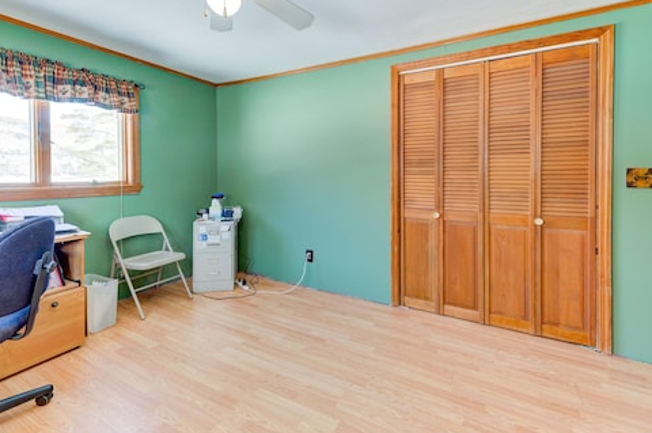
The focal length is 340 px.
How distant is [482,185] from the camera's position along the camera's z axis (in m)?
2.66

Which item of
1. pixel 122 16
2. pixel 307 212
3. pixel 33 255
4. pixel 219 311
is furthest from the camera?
pixel 307 212

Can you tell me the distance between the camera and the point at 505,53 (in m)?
2.50

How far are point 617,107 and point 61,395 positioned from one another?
3.63 m

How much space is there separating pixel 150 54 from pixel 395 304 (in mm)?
3135

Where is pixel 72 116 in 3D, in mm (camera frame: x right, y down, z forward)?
(-2091, -828, 2654)

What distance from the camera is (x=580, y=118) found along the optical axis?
233 centimetres

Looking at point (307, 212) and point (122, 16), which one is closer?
point (122, 16)

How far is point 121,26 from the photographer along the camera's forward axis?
92.9 inches

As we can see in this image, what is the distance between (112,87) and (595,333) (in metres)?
4.07

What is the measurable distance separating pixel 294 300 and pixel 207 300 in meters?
0.80

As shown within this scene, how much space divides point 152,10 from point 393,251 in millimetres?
2574

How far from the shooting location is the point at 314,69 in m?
3.27

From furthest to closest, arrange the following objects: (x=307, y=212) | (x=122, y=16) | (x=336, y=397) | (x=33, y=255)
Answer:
1. (x=307, y=212)
2. (x=122, y=16)
3. (x=336, y=397)
4. (x=33, y=255)

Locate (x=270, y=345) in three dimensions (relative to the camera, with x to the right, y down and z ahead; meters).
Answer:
(-0.39, 0.88, 2.35)

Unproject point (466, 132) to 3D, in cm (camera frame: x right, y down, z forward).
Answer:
(109, -66, 269)

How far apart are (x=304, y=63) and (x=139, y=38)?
142 centimetres

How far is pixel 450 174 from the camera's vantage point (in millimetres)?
2787

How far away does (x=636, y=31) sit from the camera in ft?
7.00

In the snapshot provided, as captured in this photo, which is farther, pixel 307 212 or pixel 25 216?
pixel 307 212

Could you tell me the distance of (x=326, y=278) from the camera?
3.41 m

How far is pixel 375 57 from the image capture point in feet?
9.79

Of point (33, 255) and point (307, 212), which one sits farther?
point (307, 212)
